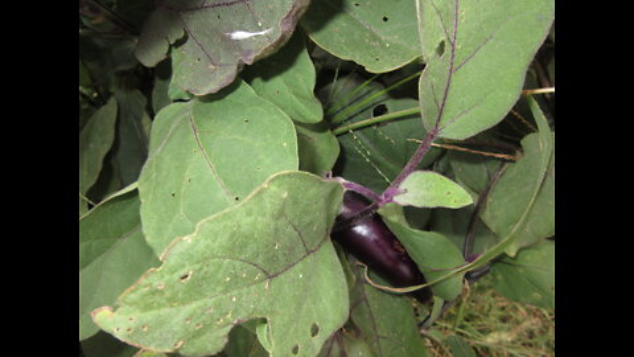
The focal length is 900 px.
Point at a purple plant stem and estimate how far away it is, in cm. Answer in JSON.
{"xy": [412, 160], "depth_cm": 86.7}
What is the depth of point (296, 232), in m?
0.78
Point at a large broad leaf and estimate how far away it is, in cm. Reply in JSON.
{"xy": [210, 159], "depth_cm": 87.9}
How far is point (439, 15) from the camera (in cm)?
79.1
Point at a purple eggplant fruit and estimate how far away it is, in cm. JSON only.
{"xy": [377, 246], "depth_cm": 95.3}
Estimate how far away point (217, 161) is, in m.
0.88
